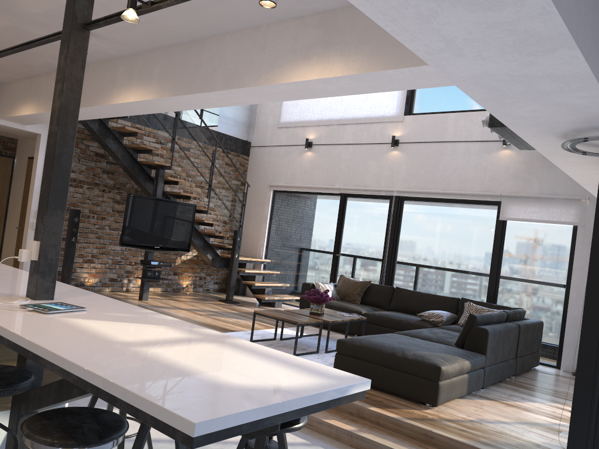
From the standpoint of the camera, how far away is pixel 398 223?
802 cm

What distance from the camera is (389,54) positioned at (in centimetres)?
302

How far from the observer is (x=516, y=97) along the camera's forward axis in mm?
2687

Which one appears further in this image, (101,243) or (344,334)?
(101,243)

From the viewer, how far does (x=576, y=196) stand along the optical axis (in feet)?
21.0

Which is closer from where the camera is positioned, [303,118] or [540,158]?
[540,158]

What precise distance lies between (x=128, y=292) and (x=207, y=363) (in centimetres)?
695

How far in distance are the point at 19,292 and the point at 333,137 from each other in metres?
6.75

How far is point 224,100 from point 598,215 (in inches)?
111

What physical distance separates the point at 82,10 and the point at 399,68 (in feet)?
5.64

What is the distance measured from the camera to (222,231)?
976cm

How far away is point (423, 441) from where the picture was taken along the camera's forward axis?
11.7 ft

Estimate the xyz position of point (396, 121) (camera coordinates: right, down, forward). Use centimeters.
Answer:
(152, -174, 814)

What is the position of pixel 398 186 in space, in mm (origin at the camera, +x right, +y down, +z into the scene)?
(1523, -706, 8014)

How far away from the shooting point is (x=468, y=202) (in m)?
7.36

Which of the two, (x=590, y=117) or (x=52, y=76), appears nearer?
(x=590, y=117)

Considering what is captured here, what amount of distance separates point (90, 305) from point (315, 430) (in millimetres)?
1961

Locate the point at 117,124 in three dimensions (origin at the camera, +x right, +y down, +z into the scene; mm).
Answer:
(-2772, -1644, 7916)

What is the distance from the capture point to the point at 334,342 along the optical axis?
625 centimetres

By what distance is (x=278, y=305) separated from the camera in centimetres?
873

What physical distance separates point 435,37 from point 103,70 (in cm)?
392

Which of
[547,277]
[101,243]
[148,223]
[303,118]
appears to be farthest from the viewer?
[303,118]

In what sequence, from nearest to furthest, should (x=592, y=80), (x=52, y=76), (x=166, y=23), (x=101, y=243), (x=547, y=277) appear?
(x=592, y=80)
(x=166, y=23)
(x=52, y=76)
(x=547, y=277)
(x=101, y=243)
